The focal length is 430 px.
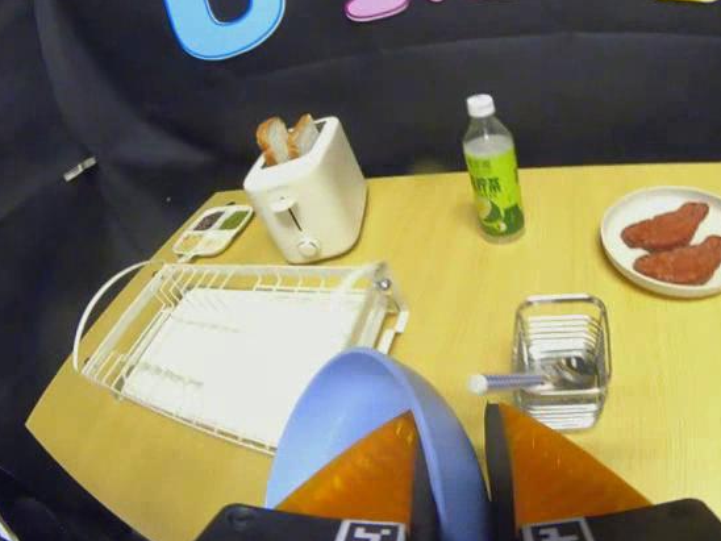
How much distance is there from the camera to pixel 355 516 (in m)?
0.08

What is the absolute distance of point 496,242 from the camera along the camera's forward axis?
528mm

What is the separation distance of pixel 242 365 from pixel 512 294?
33.7 centimetres

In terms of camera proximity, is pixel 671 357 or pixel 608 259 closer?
pixel 671 357

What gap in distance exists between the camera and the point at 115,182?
40.12 inches

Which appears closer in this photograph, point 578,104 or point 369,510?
point 369,510

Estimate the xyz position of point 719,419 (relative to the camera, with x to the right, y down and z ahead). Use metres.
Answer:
(0.291, 0.160, 0.253)

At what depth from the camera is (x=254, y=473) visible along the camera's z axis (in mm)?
387

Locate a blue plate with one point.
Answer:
[353, 410]

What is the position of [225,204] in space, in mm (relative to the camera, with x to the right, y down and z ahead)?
(-301, -156, 907)

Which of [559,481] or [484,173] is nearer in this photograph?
[559,481]

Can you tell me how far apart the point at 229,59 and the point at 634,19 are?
2.445ft

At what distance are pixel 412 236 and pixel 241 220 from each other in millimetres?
358

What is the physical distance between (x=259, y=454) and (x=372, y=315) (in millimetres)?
212

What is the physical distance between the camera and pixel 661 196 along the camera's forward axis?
455 millimetres

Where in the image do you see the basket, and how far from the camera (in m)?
[563,354], 0.362 m

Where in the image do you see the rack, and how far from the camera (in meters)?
[233,342], 0.551 meters

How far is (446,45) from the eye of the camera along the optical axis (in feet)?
1.98

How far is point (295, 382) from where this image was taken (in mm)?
460

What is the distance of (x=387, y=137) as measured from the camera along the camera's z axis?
2.515 ft
